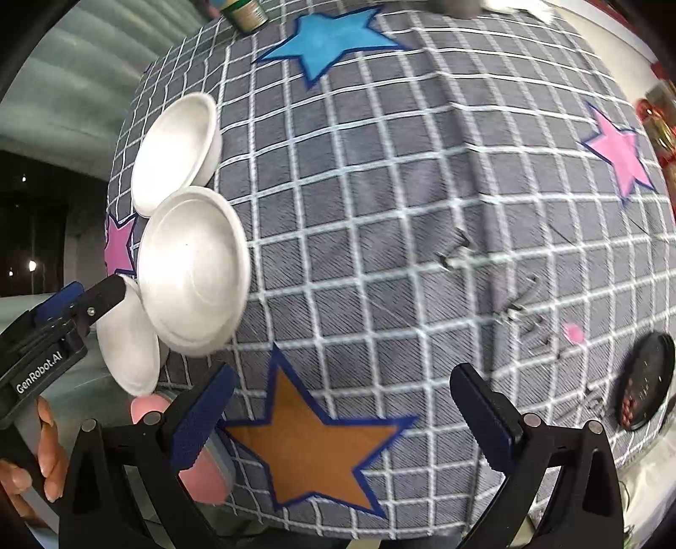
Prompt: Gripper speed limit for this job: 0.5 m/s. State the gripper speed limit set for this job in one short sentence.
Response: The gripper speed limit is 0.5 m/s.

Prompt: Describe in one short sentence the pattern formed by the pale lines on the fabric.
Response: The pale lines cross to form a grid of squares.

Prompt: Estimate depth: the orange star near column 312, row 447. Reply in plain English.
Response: Maybe 18.8 cm.

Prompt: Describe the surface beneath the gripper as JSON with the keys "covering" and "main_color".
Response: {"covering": "cloth", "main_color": "grey"}

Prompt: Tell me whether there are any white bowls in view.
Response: Yes, there are white bowls.

